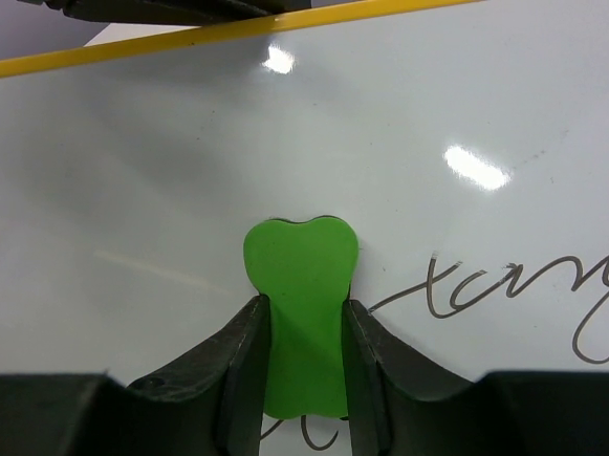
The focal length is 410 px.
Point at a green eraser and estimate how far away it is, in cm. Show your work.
Pixel: (301, 264)
Opposite edges: (300, 223), (307, 413)
Span in the image = sqrt((307 - 300)^2 + (413 - 223)^2) = 190 px
Actual span ≈ 6.5 cm
Depth = focal length * actual span / span in the image = 410 * 6.5 / 190 = 14.0 cm
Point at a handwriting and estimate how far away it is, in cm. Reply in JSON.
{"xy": [606, 264], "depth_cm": 16.9}
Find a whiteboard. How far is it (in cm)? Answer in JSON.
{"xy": [469, 133], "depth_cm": 15.6}
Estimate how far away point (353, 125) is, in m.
0.150
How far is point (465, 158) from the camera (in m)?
0.157
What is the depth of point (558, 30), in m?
0.154
